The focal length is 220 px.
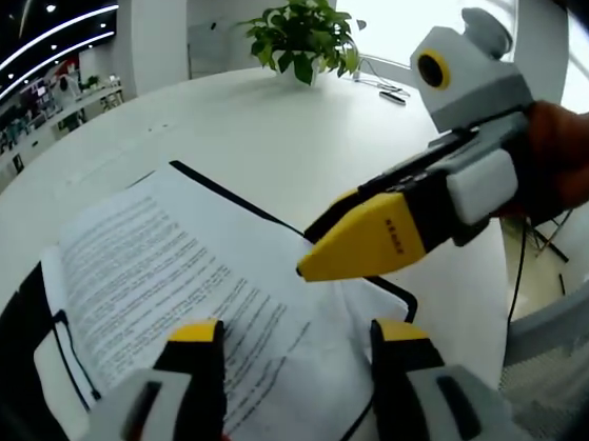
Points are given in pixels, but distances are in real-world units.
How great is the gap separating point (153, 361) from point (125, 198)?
0.597 ft

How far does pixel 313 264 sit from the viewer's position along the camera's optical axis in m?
0.090

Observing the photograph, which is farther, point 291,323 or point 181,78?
point 181,78

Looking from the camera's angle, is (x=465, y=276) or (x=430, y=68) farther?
(x=465, y=276)

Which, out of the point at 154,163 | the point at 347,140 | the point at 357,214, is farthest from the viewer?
the point at 347,140

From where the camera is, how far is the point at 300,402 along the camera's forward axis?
0.087 m

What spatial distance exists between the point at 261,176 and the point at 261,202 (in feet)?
0.148

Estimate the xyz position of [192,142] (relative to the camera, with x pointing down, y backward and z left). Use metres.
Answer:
(-0.121, -0.305, 0.159)

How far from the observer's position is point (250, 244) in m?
0.163

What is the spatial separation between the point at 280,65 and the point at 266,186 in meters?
0.515

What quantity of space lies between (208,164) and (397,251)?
249 millimetres

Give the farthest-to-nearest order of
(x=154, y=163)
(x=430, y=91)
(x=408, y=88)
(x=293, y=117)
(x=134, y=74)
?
(x=134, y=74) → (x=408, y=88) → (x=293, y=117) → (x=154, y=163) → (x=430, y=91)

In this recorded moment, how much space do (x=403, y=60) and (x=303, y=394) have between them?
236.0 centimetres

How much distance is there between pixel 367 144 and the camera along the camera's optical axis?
1.081ft

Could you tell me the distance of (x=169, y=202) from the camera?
0.194 metres

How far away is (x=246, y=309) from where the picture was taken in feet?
0.414

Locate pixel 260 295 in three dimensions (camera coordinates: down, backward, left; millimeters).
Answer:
(47, -134, 21)

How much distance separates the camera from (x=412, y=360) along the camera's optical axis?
0.207ft

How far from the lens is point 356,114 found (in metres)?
0.454

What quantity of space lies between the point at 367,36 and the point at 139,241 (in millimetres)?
2376

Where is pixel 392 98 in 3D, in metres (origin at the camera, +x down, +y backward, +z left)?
(-0.434, -0.645, -0.346)

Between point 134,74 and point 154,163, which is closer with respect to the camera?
point 154,163

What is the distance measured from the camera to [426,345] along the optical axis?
70 mm
